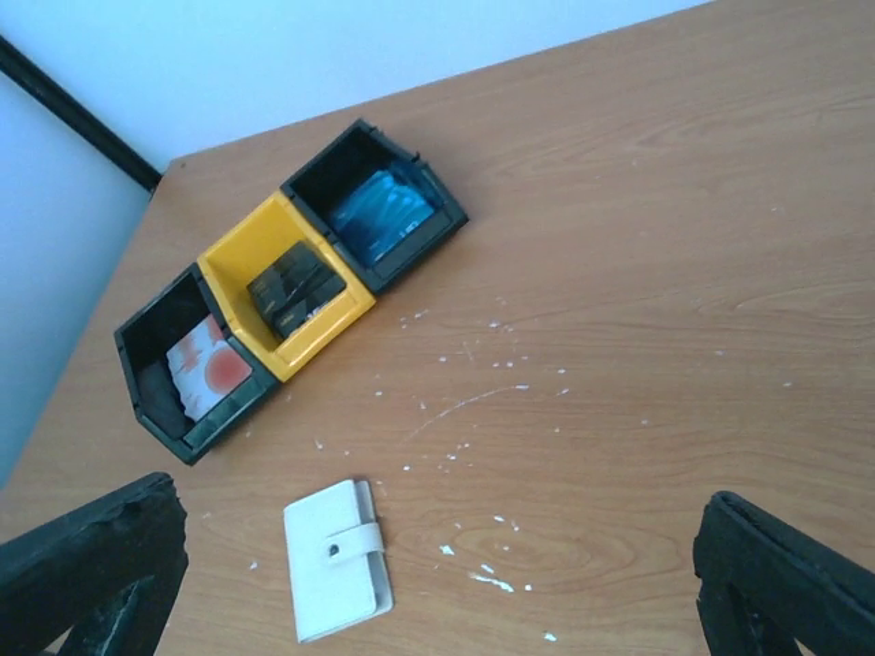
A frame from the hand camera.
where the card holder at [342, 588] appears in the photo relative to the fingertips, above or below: Below.
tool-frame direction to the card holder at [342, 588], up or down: Down.
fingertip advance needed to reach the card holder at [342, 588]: 19.2 centimeters.
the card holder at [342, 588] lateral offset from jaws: 7.5 centimeters left.
